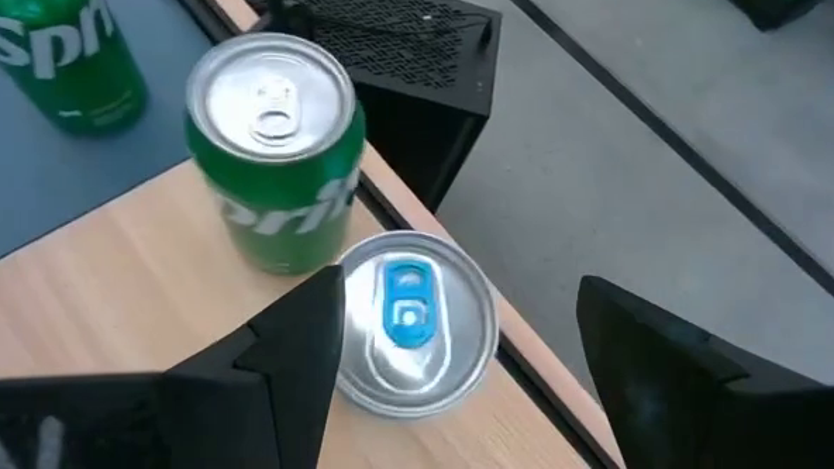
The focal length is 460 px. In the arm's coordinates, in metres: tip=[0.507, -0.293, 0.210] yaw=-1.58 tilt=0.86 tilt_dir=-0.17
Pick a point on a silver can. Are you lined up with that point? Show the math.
Silver can: pixel (399, 379)
Where the gripper would land if it went straight down: (392, 385)
Gap right in the picture: about -0.014 m
Gap up in the picture: about -0.017 m
Picture right, in the arm's axes = (cos(yaw), sin(yaw)) = (cos(-1.58), sin(-1.58)) = (-0.009, -1.000)
Picture up, in the arm's axes = (-sin(yaw), cos(yaw)) = (1.000, -0.009)
Move = gap right * picture right + gap up * picture up = -0.014 * (-0.009, -1.000) + (-0.017) * (1.000, -0.009) = (-0.017, 0.014) m
Target = tip + move = (0.507, -0.293) + (-0.017, 0.014) = (0.490, -0.279) m
Length of the move = sqrt((-0.017)^2 + 0.014^2) = 0.022 m
Lined up (within 0.02 m)? 0.022 >= 0.02, so no
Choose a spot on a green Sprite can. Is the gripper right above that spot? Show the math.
Green Sprite can: pixel (274, 126)
Where the gripper would land if it went straight down: (392, 385)
Gap right in the picture: about -0.058 m
Gap up in the picture: about 0.062 m
Picture right, in the arm's axes = (cos(yaw), sin(yaw)) = (cos(-1.58), sin(-1.58)) = (-0.009, -1.000)
Picture up, in the arm's axes = (-sin(yaw), cos(yaw)) = (1.000, -0.009)
Move = gap right * picture right + gap up * picture up = -0.058 * (-0.009, -1.000) + 0.062 * (1.000, -0.009) = (0.063, 0.057) m
Target = tip + move = (0.507, -0.293) + (0.063, 0.057) = (0.570, -0.236) m
Length of the move = sqrt(0.063^2 + 0.057^2) = 0.085 m
Lined up (within 0.02 m)? 0.085 >= 0.02, so no
